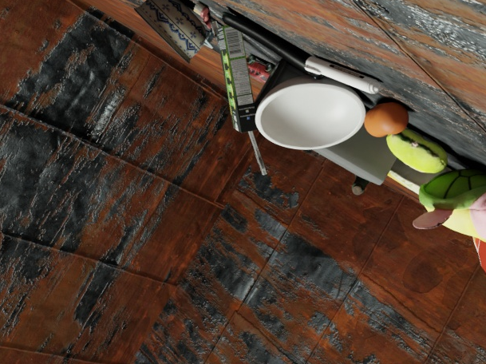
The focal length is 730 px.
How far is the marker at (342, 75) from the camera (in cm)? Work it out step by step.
Edges: (305, 61), (379, 89)
Physical size parallel to the image plane: about 9.1 cm
Apparent size = sqrt((379 - 305)^2 + (89 - 61)^2) = 79 px
Depth = focal length * physical size / apparent size = 730 * 9.1 / 79 = 84.1 cm
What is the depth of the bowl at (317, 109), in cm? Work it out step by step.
Edges: (256, 109), (363, 119)
Physical size parallel to the image plane: about 14.8 cm
Apparent size = sqrt((363 - 256)^2 + (119 - 109)^2) = 107 px
Depth = focal length * physical size / apparent size = 730 * 14.8 / 107 = 101.0 cm
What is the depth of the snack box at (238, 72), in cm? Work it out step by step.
Edges: (229, 26), (248, 131)
Physical size parallel to the image plane: about 15.1 cm
Apparent size = sqrt((248 - 229)^2 + (131 - 26)^2) = 107 px
Depth = focal length * physical size / apparent size = 730 * 15.1 / 107 = 103.0 cm
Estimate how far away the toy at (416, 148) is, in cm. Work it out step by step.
Edges: (386, 136), (444, 168)
Physical size parallel to the image plane: about 9.4 cm
Apparent size = sqrt((444 - 386)^2 + (168 - 136)^2) = 66 px
Depth = focal length * physical size / apparent size = 730 * 9.4 / 66 = 104.0 cm
